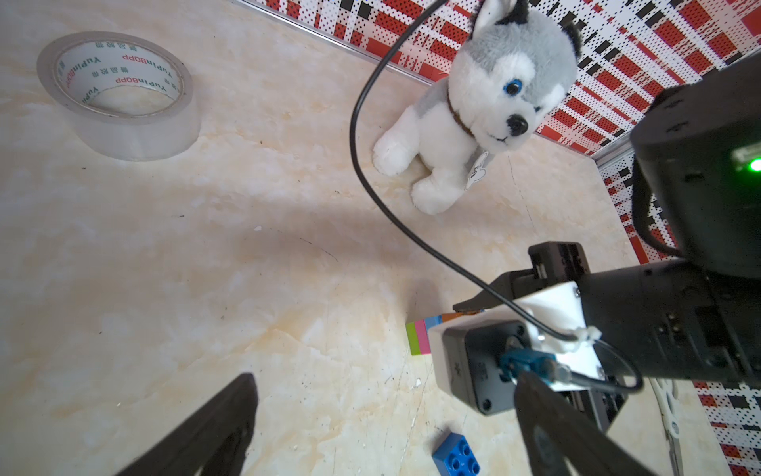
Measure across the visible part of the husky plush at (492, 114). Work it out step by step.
Physical size ~ 10.0 cm
Opposite edges: (444, 78), (525, 139)
Size in the image = sqrt((525 - 444)**2 + (139 - 78)**2) = 101 px
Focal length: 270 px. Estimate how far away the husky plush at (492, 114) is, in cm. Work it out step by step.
Distance = focal length * physical size / size in the image = 270 * 10.0 / 101 = 26.7 cm
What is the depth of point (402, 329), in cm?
29.6
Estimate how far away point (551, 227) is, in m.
0.503
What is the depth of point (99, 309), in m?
0.198
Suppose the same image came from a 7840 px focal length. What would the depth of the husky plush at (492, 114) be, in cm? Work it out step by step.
Distance = focal length * physical size / size in the image = 7840 * 10.0 / 101 = 776.2 cm
